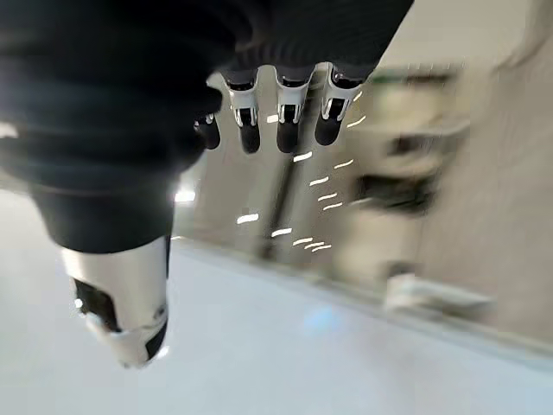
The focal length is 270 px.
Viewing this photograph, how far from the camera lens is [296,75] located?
0.420ft

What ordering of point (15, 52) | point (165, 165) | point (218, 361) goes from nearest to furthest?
point (15, 52) < point (165, 165) < point (218, 361)

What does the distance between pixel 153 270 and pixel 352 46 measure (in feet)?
0.275

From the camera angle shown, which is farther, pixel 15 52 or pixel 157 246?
pixel 157 246

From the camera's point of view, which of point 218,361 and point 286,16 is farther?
point 218,361

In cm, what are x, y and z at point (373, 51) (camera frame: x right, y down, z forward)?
(3.3, -5.0, 8.2)

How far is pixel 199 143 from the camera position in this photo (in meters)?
0.068

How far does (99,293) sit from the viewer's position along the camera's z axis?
0.220 ft

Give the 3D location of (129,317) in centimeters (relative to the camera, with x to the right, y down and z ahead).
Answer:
(-3.6, 2.7, 7.4)

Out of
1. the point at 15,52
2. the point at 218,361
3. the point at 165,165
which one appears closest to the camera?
the point at 15,52

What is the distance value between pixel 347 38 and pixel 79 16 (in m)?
0.066

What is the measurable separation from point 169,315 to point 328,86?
442 millimetres

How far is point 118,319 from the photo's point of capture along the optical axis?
0.240ft

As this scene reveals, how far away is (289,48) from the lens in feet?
0.246

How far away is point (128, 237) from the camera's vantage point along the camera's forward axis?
0.061 meters

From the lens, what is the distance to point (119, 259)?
0.063 meters

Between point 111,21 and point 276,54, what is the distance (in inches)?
1.92

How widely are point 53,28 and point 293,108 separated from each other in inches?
5.89

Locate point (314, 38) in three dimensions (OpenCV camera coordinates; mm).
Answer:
(14, -49, 74)

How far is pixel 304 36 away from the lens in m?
0.072

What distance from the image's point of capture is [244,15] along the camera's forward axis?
5.5 centimetres

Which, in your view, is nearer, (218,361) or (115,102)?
(115,102)

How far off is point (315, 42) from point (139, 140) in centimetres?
5.6
